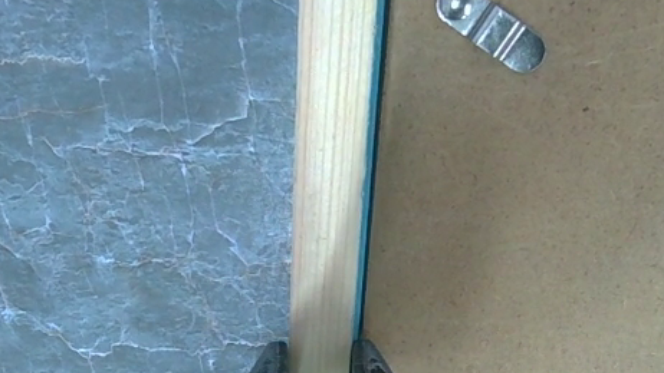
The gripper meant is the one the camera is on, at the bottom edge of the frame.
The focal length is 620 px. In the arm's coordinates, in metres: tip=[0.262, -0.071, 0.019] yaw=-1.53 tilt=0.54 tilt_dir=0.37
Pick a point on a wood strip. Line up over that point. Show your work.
Wood strip: pixel (315, 313)
Going straight down, the gripper lands at: (326, 351)
Error right in the picture ≈ -0.003 m
Error up in the picture ≈ 0.009 m
Picture right, in the arm's axes = (cos(yaw), sin(yaw)) = (cos(-1.53), sin(-1.53)) = (0.041, -0.999)
Picture up, in the arm's axes = (-sin(yaw), cos(yaw)) = (0.999, 0.041)
Move = error right × picture right + error up × picture up = -0.003 × (0.041, -0.999) + 0.009 × (0.999, 0.041) = (0.009, 0.003) m
New position = tip + move = (0.262, -0.071) + (0.009, 0.003) = (0.271, -0.068) m
Length of the move = √(0.009² + 0.003²) = 0.009 m
Lined up to begin with (within 0.02 m)? 0.009 < 0.02, so yes
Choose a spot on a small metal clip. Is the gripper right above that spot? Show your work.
Small metal clip: pixel (476, 17)
Going straight down, the gripper lands at: (326, 351)
Error right in the picture ≈ 0.030 m
Error up in the picture ≈ 0.075 m
Picture right, in the arm's axes = (cos(yaw), sin(yaw)) = (cos(-1.53), sin(-1.53)) = (0.041, -0.999)
Picture up, in the arm's axes = (-sin(yaw), cos(yaw)) = (0.999, 0.041)
Move = error right × picture right + error up × picture up = 0.030 × (0.041, -0.999) + 0.075 × (0.999, 0.041) = (0.076, -0.027) m
New position = tip + move = (0.262, -0.071) + (0.076, -0.027) = (0.338, -0.098) m
Length of the move = √(0.076² + (-0.027)²) = 0.081 m
Lined up (within 0.02 m)? 0.081 ≥ 0.02, so no
